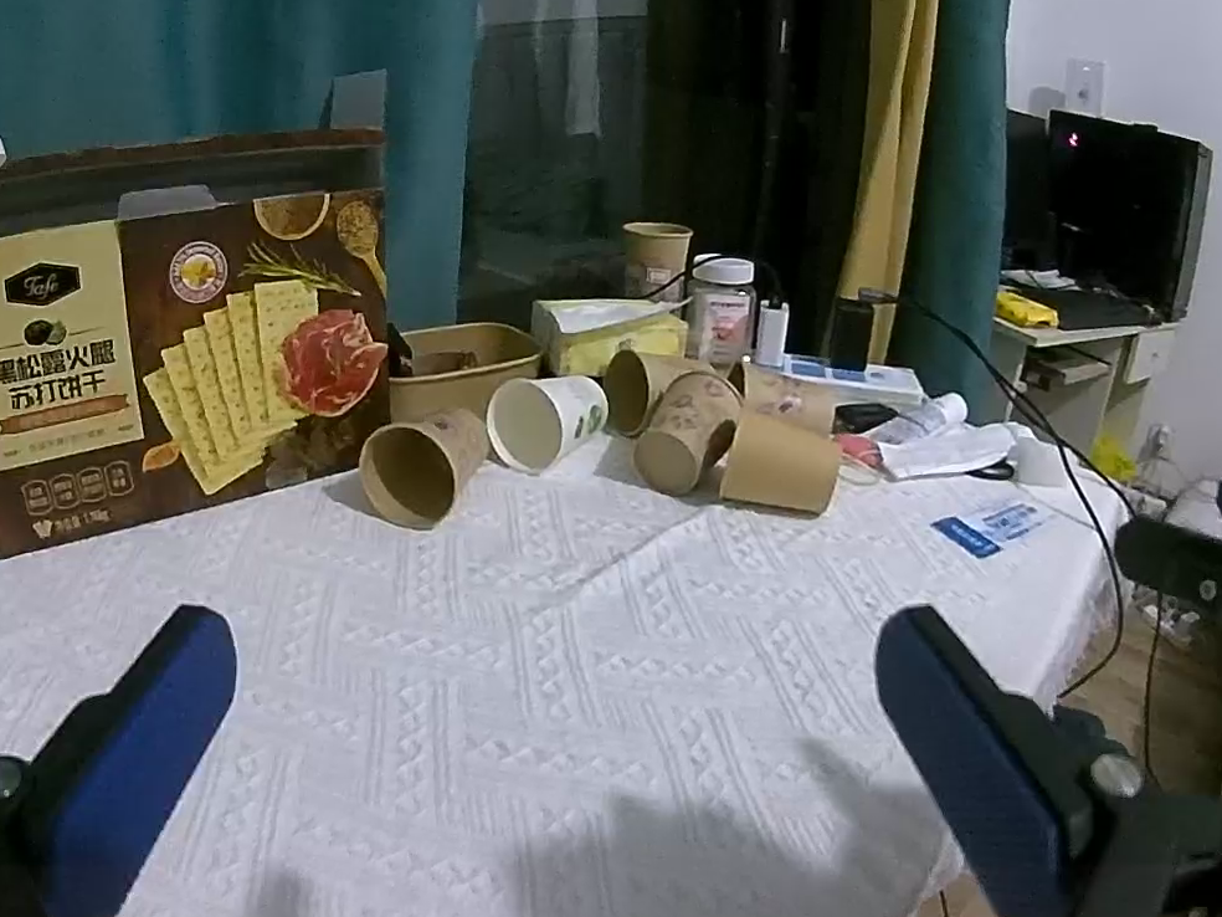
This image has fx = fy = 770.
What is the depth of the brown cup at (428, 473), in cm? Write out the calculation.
Physical size ≈ 7.2 cm
Edge pixels: (414, 420), (441, 520)
Size in the image = √((441 - 414)² + (520 - 420)²) = 104 px
Distance from the camera = focal length × physical size / size in the image = 770 × 7.2 / 104 = 53.3 cm
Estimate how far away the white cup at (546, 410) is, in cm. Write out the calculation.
Physical size ≈ 6.8 cm
Edge pixels: (544, 378), (550, 465)
Size in the image = √((550 - 544)² + (465 - 378)²) = 87 px
Distance from the camera = focal length × physical size / size in the image = 770 × 6.8 / 87 = 60.2 cm
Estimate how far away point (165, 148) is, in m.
0.43
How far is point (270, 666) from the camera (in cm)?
37.2
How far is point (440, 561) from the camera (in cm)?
48.0
